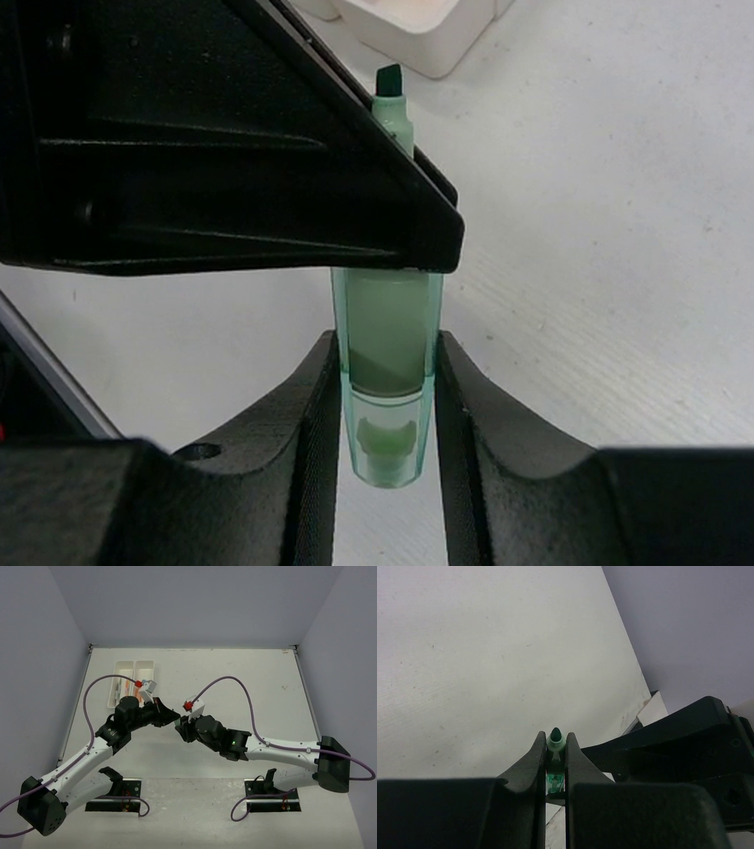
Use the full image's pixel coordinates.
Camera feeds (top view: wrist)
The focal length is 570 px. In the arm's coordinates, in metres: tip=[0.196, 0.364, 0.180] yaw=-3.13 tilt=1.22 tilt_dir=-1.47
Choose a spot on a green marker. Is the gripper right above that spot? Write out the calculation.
Green marker: at (384, 410)
Where the gripper would land: (389, 335)
Gap right in the picture ≈ -0.001 m
Gap up in the picture ≈ -0.019 m
Picture right, in the arm's axes = (cos(yaw), sin(yaw)) = (cos(-3.13), sin(-3.13)) = (-1.000, -0.012)
Picture up, in the arm's axes = (-sin(yaw), cos(yaw)) = (0.012, -1.000)
Move = gap right * picture right + gap up * picture up = -0.001 * (-1.000, -0.012) + (-0.019) * (0.012, -1.000) = (0.001, 0.019) m
Goal = tip + move = (0.196, 0.364) + (0.001, 0.019) = (0.197, 0.383) m
Distance to move = sqrt(0.001^2 + 0.019^2) = 0.019 m
Lined up (within 0.02 m)? 0.019 < 0.02, so yes
